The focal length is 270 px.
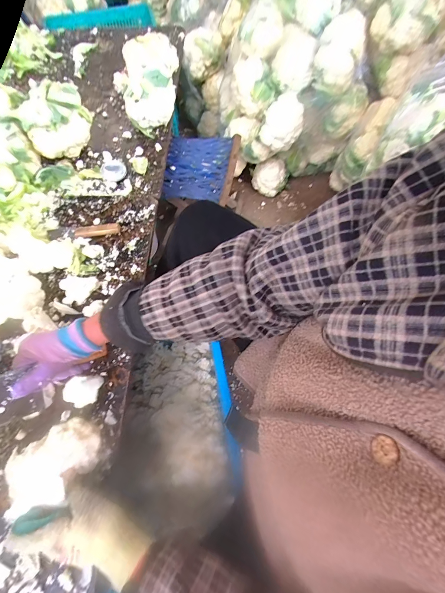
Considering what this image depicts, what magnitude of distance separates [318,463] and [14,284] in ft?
1.95

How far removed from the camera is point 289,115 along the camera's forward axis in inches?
36.77

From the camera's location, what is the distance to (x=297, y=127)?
0.97 m

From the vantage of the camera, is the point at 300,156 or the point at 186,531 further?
the point at 300,156

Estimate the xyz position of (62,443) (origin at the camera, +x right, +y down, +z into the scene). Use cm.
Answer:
(-23.3, 21.3, 39.5)

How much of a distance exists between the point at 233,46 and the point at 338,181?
2.590 ft

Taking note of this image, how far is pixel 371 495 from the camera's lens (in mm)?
170

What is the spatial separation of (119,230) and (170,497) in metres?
0.62

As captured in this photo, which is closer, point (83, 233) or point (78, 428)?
point (78, 428)

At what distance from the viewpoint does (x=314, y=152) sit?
3.625 ft

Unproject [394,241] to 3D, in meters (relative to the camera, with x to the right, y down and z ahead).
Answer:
(0.108, -0.034, 0.171)

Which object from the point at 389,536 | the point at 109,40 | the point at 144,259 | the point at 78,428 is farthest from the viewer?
the point at 109,40

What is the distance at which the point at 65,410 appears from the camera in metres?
0.47

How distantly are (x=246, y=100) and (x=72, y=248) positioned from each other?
86.9 cm

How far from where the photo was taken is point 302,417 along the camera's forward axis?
0.764 feet

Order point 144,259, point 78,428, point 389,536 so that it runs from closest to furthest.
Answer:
point 389,536, point 78,428, point 144,259

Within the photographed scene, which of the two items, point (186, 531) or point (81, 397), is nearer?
point (81, 397)

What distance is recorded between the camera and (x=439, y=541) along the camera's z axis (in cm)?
13.6

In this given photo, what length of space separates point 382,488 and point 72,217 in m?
0.77

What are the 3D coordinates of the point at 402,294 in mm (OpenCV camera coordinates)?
(116, -1, 176)

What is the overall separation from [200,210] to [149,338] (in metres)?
0.23

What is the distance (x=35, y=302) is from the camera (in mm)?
530

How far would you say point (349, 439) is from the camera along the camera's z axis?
0.21 metres
